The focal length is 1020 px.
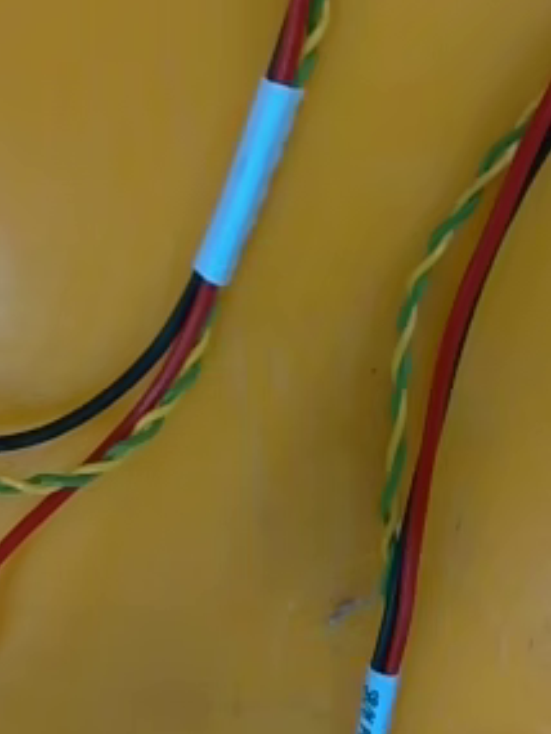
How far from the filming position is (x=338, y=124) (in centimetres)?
11.2

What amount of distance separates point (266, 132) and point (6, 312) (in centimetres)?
3.8

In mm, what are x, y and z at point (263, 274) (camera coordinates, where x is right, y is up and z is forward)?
(-1, 11, 119)

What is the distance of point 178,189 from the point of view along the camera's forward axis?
0.380 feet

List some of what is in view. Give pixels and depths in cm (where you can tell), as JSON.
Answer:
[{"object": "cable", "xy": [462, 336]}, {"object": "white tag", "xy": [374, 732], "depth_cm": 14.1}]

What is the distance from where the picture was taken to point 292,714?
0.145 metres

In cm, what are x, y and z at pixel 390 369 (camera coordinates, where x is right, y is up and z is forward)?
(1.4, 0.0, 12.4)

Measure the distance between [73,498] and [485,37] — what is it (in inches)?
2.96

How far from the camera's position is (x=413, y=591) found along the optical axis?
0.131 m

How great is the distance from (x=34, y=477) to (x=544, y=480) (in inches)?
2.50

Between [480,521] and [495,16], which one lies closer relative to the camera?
[495,16]

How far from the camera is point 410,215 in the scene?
0.116m

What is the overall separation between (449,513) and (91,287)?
0.054m

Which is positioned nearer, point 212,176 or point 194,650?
point 212,176

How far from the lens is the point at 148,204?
11.7 centimetres

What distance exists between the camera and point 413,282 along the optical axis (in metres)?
0.118

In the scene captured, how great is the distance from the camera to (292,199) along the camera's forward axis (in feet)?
0.380
